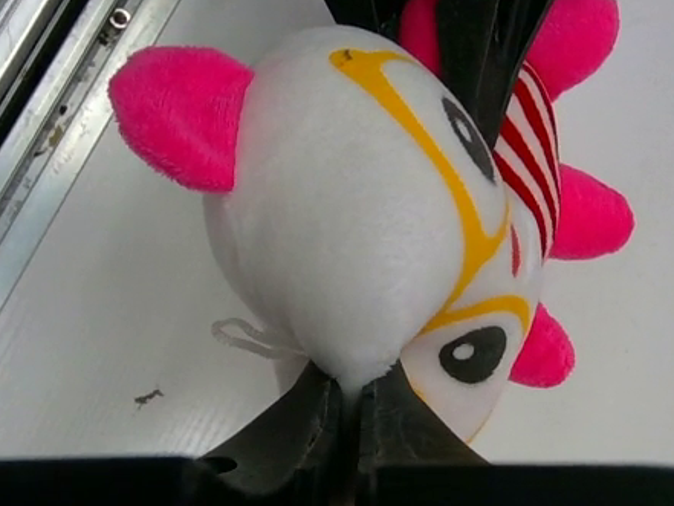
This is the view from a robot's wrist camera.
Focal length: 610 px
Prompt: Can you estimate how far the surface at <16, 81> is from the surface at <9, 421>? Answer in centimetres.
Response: 14.9

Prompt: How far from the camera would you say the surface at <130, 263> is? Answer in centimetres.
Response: 27.8

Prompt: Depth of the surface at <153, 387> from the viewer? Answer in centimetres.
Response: 27.9

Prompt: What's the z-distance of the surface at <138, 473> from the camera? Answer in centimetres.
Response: 3.4

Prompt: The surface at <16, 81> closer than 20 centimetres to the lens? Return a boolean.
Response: False

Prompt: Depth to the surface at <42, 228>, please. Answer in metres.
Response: 0.273

